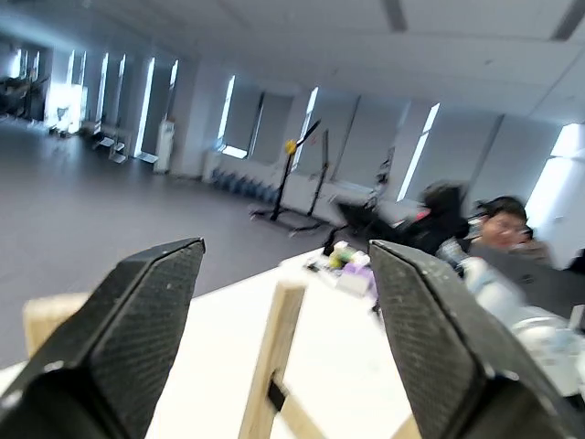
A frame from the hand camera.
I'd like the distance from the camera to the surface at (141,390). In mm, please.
Maybe 63 millimetres.
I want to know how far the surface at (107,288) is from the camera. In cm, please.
The camera is 6.2 centimetres from the surface at (107,288).
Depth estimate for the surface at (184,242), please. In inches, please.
Approximately 3.5 inches.
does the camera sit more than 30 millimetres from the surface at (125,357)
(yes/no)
Yes
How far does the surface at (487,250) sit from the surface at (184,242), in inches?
Roughly 42.3 inches in a straight line.
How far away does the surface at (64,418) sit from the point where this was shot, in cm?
That's 4.7 centimetres.
